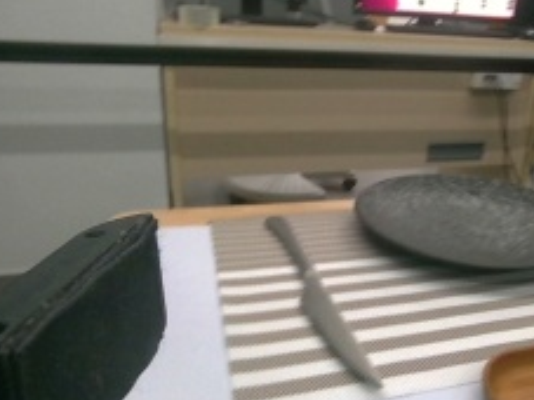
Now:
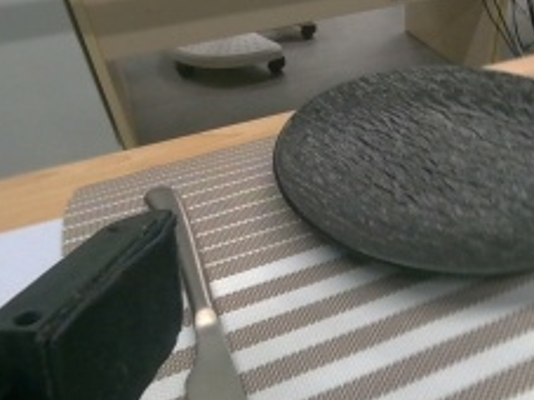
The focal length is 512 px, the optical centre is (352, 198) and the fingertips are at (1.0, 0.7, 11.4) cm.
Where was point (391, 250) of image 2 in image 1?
[434, 249]
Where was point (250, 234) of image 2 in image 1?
[336, 246]
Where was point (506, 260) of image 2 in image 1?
[508, 261]
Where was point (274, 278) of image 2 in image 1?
[352, 267]
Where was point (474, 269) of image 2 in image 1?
[486, 263]
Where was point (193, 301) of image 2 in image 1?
[303, 267]
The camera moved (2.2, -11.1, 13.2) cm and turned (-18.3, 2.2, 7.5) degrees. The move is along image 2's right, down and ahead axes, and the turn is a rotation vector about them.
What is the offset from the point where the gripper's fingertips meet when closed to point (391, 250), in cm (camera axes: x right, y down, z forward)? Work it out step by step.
Same point in image 1: (434, 249)
Lens distortion: small
Corrected for the turn = (434, 249) rotated by (18.3, -2.2, -7.5) degrees = (411, 74)
Disparity in y = 74 - 250 = -176 px
Pixels from centre = 74 - 198 = -124 px
Depth = (focal length * move down - pixels from centre * move ahead) / disparity = (512 * (-11.1) - (-124) * 13.2) / (-176) = (-5683.2 - (-1636.8)) / (-176) = -4046.4 / (-176) = 23.0 cm
Right of the camera = (x - centre x) * depth / focal length = (391 - 352) * 23.0 / 512 = 1.8 cm
Down from the camera = (y - centre y) * depth / focal length = (250 - 198) * 23.0 / 512 = 2.3 cm
From the fingertips = (right, down, depth) - fingertips = (1.8, 2.3, 23.0) - (1.0, 0.7, 11.4) = (0.8, 1.6, 11.6) cm
Between the fingers? no
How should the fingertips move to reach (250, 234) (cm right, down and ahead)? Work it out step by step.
Same point in image 1: (336, 246)
Lens distortion: small
Corrected for the turn = (336, 246) rotated by (18.3, -2.2, -7.5) degrees = (311, 84)
Disparity in y = 84 - 234 = -150 px
Pixels from centre = 84 - 198 = -114 px
Depth = (focal length * move down - pixels from centre * move ahead) / disparity = (512 * (-11.1) - (-114) * 13.2) / (-150) = (-5683.2 - (-1504.8)) / (-150) = -4178.4 / (-150) = 27.9 cm
Right of the camera = (x - centre x) * depth / focal length = (250 - 352) * 27.9 / 512 = -5.6 cm
Down from the camera = (y - centre y) * depth / focal length = (234 - 198) * 27.9 / 512 = 2.0 cm
From the fingertips = (right, down, depth) - fingertips = (-5.6, 2.0, 27.9) - (1.0, 0.7, 11.4) = (-6.6, 1.3, 16.5) cm
Between the fingers? no
